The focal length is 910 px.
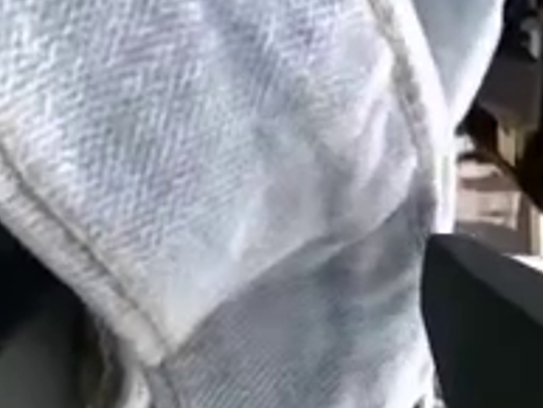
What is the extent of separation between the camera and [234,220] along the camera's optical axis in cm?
9.6

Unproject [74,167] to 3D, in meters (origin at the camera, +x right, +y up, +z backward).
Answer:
(-0.018, 0.003, -0.081)

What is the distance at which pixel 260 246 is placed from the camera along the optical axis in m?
0.10

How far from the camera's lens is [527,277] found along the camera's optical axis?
0.10 meters

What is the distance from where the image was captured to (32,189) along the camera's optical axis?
0.257 ft

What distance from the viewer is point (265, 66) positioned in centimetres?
9.0

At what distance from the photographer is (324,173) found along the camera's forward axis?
10.0cm

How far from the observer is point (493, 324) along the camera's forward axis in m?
0.09

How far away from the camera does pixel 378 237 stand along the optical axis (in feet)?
0.36

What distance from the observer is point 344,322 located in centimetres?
11.0

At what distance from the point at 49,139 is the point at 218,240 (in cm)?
2.4

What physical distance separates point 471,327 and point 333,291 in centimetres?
1.8

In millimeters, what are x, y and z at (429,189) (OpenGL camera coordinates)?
(18, 2, -110)

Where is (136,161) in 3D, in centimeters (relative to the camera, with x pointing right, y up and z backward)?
(-1.3, 0.4, -8.6)

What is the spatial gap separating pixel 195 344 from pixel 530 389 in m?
0.03

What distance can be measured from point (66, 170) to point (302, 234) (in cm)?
3.2

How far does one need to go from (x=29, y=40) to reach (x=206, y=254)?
31mm
